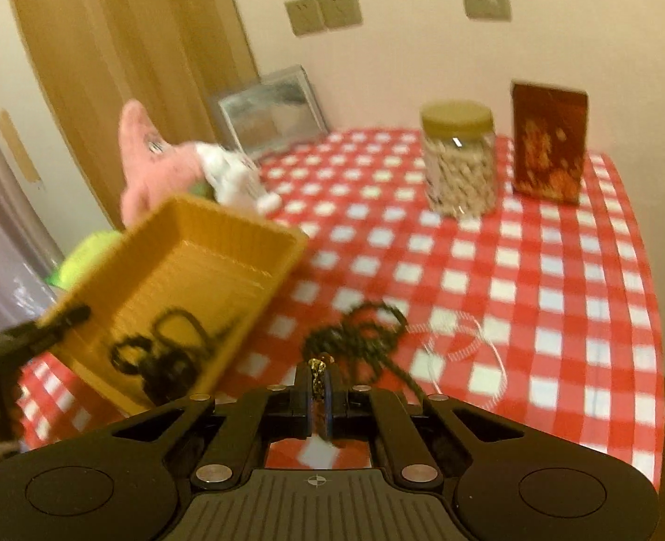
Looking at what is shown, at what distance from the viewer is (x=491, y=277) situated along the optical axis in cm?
35.6

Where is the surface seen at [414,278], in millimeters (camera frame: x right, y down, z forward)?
(91, 8, 382)

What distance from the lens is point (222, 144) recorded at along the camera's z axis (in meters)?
0.689

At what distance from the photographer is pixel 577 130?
1.103 ft

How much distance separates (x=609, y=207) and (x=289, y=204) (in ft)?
1.670

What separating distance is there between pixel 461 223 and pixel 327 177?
266 millimetres

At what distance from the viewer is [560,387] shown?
243 mm

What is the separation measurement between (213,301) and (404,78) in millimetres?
569

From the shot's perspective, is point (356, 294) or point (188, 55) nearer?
point (356, 294)

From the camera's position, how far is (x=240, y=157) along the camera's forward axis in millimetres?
543

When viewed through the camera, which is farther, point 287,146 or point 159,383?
point 287,146

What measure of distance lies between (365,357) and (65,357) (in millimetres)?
291

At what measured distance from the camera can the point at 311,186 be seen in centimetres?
59.3

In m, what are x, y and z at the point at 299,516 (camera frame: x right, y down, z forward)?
(-0.005, 0.038, 0.044)

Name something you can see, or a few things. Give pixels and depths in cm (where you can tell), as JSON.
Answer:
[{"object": "tray", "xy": [233, 241], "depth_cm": 43.7}, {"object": "cloth", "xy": [551, 292], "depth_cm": 31.9}, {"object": "bracelet", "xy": [316, 371]}]

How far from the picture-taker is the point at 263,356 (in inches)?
13.56

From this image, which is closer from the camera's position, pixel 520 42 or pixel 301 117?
pixel 520 42

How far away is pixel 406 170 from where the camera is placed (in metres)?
0.569
